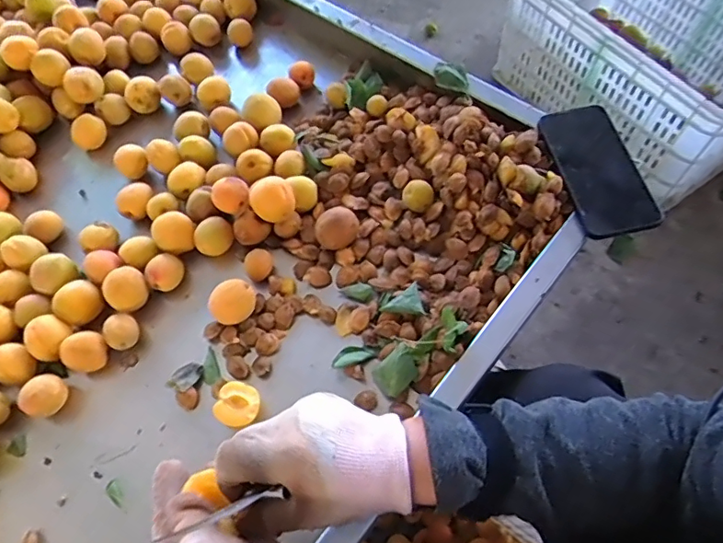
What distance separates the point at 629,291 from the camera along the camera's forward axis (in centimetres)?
101.0

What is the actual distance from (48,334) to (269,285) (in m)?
0.233

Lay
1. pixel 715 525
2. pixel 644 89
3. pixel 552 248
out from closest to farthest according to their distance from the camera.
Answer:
pixel 715 525 < pixel 552 248 < pixel 644 89

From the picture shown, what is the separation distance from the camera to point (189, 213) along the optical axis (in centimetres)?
62.6

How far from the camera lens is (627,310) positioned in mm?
997

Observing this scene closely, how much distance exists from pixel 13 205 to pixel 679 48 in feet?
4.602

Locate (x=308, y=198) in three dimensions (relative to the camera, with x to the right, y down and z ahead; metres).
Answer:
(-0.062, -0.086, 0.622)

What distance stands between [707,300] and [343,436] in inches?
37.17

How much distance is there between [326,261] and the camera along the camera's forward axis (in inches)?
23.45

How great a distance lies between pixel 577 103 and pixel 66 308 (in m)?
1.033

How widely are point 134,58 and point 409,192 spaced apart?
47.6 cm

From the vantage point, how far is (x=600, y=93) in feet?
3.465

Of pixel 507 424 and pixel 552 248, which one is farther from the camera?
pixel 552 248

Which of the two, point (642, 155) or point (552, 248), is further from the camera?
point (642, 155)

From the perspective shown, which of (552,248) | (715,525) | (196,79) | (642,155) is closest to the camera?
(715,525)

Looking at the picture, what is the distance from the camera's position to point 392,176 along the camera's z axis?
2.120 ft

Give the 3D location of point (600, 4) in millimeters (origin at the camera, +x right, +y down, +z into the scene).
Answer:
(614, -687, 1360)

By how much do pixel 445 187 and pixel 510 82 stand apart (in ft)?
2.626

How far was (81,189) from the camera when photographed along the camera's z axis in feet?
2.283

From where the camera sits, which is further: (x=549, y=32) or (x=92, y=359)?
(x=549, y=32)

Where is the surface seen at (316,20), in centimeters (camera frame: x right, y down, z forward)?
(-6.3, -35.2, 74.3)

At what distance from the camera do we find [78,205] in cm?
69.5

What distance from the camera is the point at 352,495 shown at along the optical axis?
32.6cm
